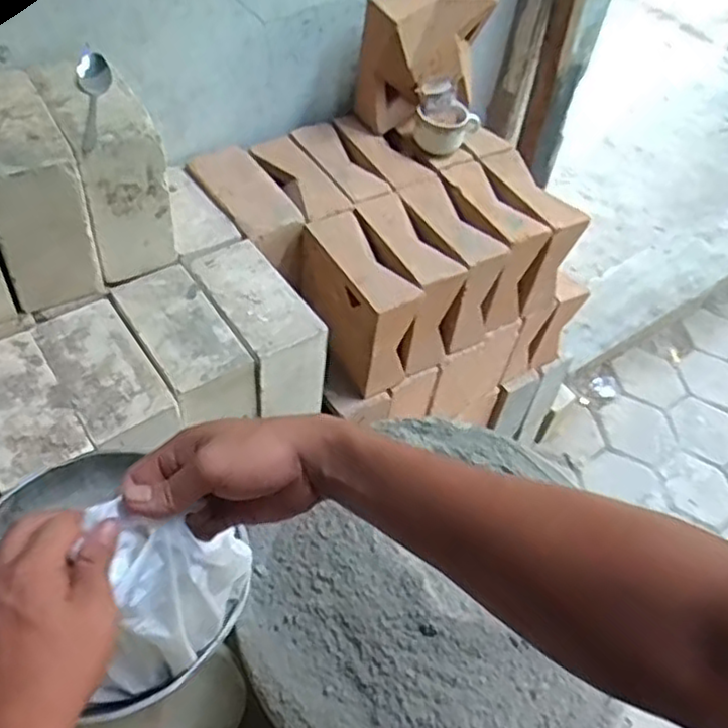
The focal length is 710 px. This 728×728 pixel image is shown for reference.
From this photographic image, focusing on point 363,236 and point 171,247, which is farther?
point 363,236

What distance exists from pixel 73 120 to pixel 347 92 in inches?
21.07

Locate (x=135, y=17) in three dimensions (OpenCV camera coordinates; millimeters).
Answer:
(-303, -459, 931)

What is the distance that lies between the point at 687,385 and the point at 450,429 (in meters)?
1.537

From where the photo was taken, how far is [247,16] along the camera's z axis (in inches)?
40.13

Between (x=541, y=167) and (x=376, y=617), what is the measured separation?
1.202m

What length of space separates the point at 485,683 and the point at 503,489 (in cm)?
36.3

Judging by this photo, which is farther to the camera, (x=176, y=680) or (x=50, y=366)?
(x=50, y=366)

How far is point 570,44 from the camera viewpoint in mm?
1359

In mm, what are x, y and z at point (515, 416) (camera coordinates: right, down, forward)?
(331, 115, 1544)

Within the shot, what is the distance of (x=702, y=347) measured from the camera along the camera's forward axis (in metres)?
2.295

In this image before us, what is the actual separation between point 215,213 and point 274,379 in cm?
29.3

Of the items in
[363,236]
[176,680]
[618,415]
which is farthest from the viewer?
[618,415]

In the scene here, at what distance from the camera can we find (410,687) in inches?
26.23

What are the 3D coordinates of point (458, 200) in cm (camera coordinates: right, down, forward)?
(15.1, -26.2, 113.2)

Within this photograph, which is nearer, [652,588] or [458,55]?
[652,588]

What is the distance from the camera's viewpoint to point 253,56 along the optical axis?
1075mm

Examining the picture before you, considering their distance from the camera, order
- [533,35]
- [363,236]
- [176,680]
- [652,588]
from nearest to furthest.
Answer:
[652,588]
[176,680]
[363,236]
[533,35]

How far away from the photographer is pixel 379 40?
1.088 meters

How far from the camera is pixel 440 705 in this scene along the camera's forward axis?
2.169ft

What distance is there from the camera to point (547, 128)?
1.515 m

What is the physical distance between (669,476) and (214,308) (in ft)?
4.810

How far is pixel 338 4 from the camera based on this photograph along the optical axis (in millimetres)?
1096
